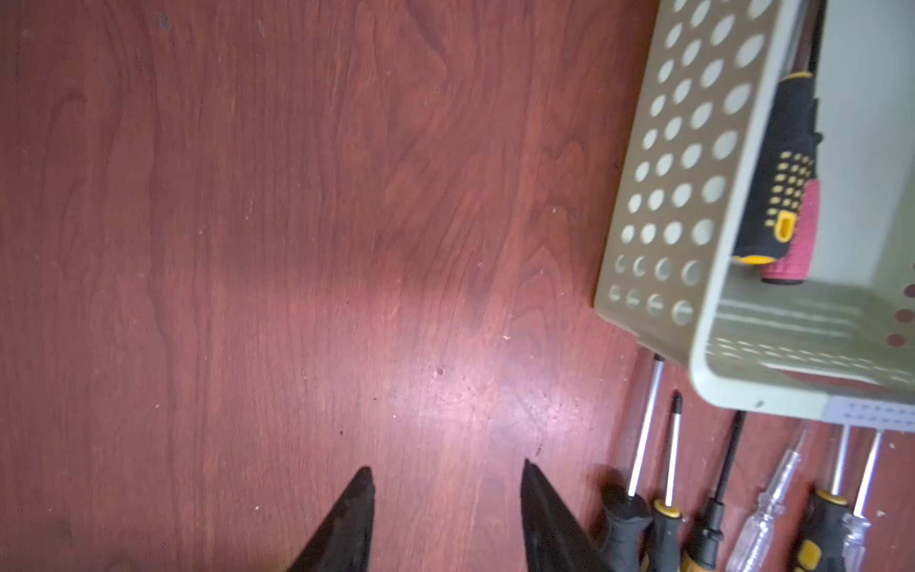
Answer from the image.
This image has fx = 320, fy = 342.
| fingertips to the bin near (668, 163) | 0.150 meters |
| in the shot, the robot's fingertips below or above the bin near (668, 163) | below |
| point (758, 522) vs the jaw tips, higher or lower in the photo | lower |
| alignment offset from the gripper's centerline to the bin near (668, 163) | right 0.097 meters / up 0.071 meters |
